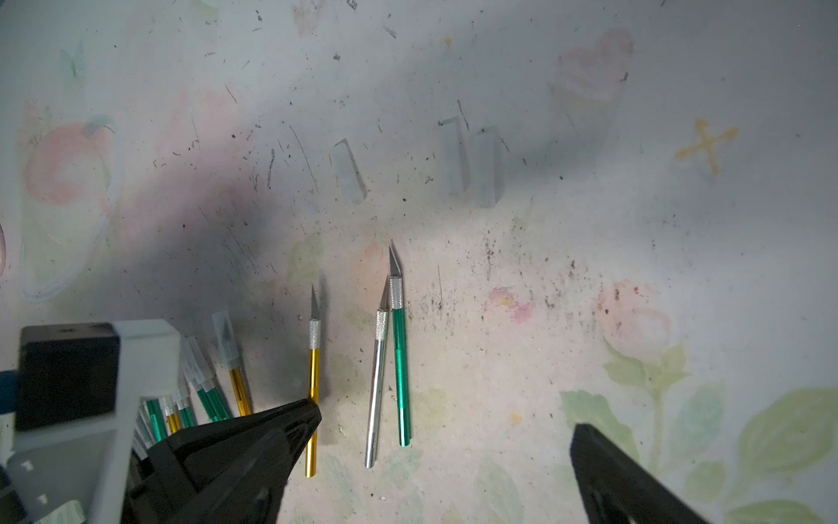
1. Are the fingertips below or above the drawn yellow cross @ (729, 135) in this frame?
below
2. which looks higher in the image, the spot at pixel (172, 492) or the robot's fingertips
the robot's fingertips
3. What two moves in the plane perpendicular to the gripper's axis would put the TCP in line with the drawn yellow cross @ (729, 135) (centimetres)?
right by 15.3 centimetres and up by 7.9 centimetres
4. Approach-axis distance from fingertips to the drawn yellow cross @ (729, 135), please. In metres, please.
roughly 0.100 metres
